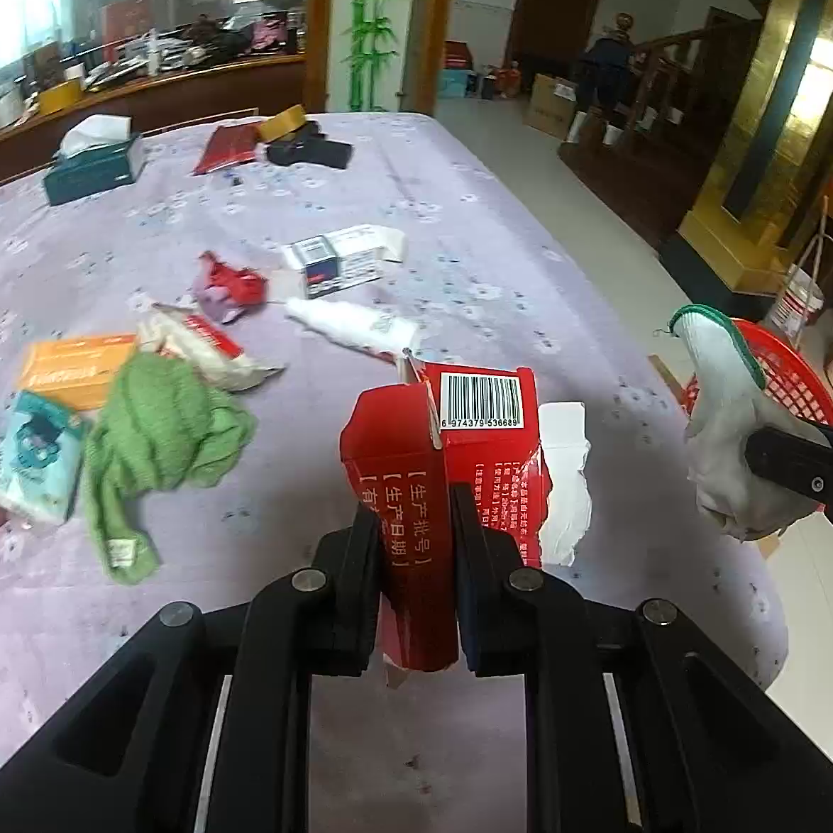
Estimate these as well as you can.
Input: Mirror this picture across its horizontal midline: is the green cloth at pixel 165,427 now right or left of centre?
Output: left
Input: Would the tissue box at pixel 102,168 appear on the left or right if this photo were shown unmirrored?
Output: left
Input: If you cut the picture in two and binned the half with the tissue box at pixel 102,168, which half, right or left, did you bin?
Output: left
Input: Moving the green cloth at pixel 165,427 which way, right or left, would make it less off-centre in the picture?
Output: right
